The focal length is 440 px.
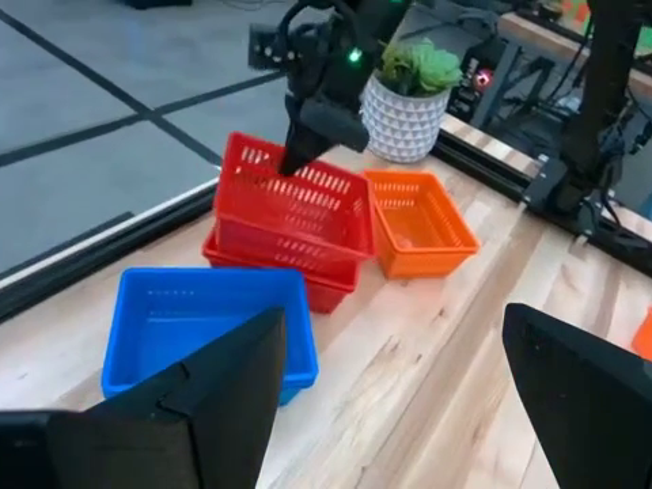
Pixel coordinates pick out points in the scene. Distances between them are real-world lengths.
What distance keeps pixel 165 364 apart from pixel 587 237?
673 millimetres

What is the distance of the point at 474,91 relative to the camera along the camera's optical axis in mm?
2924

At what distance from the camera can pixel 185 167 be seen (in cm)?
219.5

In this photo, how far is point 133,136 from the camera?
2.30 m

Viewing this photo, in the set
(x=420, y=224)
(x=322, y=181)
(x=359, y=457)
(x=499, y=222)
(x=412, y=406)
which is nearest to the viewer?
(x=359, y=457)

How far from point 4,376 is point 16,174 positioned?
1.93m

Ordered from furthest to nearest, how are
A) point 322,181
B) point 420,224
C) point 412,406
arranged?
1. point 420,224
2. point 322,181
3. point 412,406

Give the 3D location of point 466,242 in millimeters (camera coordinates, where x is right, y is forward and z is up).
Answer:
(176, 539, 3)

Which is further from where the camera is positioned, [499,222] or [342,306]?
[499,222]

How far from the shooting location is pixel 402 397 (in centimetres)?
43.4

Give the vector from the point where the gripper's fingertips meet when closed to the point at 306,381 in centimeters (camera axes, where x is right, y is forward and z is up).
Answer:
(-3.2, 23.6, -8.6)

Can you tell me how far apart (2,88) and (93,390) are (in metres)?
2.65

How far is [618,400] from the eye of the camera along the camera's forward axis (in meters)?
0.06

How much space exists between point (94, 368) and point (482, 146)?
30.78 inches

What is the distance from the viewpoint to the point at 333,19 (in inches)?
13.77

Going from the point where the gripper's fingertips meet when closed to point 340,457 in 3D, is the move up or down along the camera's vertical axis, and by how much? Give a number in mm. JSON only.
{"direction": "down", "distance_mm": 164}

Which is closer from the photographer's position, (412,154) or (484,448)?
(484,448)

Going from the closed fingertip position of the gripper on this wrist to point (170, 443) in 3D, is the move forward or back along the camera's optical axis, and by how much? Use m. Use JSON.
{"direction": "back", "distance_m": 0.054}

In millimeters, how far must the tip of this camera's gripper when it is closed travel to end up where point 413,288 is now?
454

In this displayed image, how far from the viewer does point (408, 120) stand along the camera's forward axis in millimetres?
696

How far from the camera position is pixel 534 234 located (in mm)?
702

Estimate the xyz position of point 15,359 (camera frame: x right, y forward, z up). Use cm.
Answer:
(-26.2, 38.5, -9.7)

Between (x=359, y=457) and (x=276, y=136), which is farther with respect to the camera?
(x=276, y=136)

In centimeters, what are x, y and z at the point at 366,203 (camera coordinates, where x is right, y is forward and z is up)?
(4.4, 47.7, 4.5)

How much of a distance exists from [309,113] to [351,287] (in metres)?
0.17

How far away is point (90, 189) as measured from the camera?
6.417 ft

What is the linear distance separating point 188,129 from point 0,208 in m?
0.98
